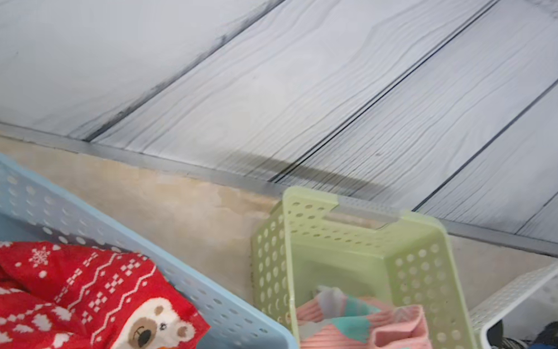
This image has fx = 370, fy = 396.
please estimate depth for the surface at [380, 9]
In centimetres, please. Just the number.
32.9
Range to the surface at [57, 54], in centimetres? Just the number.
29.3
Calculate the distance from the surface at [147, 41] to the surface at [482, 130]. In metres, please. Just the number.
0.365
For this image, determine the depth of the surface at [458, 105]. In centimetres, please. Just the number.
43.4
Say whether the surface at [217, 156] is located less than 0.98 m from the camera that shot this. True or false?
True
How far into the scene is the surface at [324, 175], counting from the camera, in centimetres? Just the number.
49.1
